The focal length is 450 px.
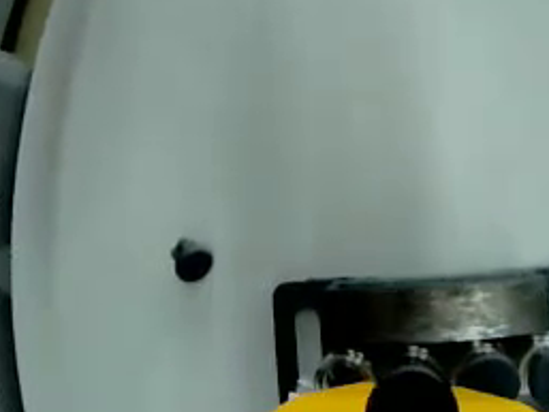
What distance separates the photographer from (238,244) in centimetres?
21.0

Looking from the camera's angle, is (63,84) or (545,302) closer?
(545,302)

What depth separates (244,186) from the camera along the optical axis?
21.3cm

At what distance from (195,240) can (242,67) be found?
88mm

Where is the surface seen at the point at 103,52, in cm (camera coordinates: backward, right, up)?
(-25.5, -11.0, 8.9)

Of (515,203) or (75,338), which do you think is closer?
(515,203)

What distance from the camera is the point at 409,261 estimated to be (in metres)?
0.186

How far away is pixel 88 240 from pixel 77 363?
69mm

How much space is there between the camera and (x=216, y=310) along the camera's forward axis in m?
0.209

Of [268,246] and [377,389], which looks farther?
[268,246]

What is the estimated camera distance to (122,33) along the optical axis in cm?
25.3

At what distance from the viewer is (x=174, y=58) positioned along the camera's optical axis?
0.780ft

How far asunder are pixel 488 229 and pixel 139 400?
19.1 centimetres

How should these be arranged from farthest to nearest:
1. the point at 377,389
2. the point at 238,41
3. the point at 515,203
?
the point at 238,41
the point at 515,203
the point at 377,389

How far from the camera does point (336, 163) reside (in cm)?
20.2

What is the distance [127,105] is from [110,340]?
0.125m

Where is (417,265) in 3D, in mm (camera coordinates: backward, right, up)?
(-185, 60, -26)

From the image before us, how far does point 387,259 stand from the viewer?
0.189m

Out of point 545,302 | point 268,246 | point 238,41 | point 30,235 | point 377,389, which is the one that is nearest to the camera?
point 377,389

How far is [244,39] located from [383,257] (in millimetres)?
131

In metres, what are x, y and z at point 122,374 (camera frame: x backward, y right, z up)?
(-0.220, -0.084, -0.087)

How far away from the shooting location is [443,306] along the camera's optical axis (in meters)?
0.140

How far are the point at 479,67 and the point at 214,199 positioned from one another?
14.0cm
